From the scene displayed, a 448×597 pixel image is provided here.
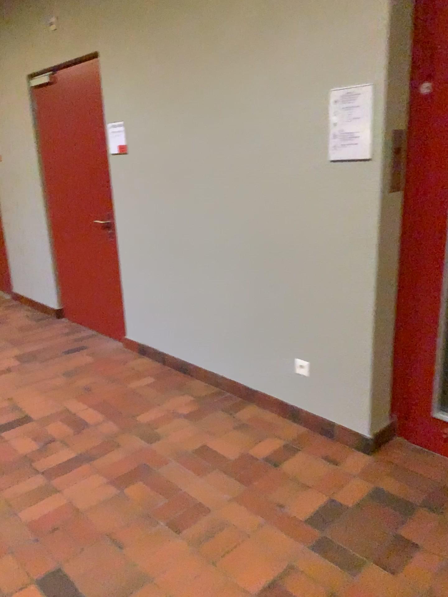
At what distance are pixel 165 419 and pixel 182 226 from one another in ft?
3.94

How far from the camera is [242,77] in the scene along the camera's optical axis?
2553 mm

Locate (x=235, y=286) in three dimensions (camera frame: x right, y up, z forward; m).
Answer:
(0.07, 0.03, 2.92)

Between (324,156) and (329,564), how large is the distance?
5.55 feet

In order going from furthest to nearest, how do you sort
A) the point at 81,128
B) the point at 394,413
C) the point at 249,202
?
1. the point at 81,128
2. the point at 249,202
3. the point at 394,413

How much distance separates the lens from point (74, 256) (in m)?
4.40

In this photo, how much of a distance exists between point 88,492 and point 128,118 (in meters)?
2.35

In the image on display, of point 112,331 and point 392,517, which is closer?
point 392,517

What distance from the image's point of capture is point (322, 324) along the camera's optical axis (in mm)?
2512

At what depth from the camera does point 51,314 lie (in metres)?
4.90

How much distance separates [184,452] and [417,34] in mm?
2189

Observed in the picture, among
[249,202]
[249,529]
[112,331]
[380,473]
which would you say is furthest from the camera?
[112,331]

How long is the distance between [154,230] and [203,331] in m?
0.78

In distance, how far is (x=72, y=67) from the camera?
3.74 metres

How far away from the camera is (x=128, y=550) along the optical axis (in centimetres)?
190

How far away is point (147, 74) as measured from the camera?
10.2 ft

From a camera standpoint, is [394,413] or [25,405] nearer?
[394,413]

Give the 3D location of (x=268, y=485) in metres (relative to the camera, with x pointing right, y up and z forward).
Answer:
(0.21, -0.87, 2.25)

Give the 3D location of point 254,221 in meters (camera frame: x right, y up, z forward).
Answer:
(0.17, 0.38, 2.71)

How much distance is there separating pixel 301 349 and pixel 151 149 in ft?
5.34

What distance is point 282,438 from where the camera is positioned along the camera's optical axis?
260 centimetres

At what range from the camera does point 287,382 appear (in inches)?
109

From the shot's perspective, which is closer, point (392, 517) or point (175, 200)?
point (392, 517)
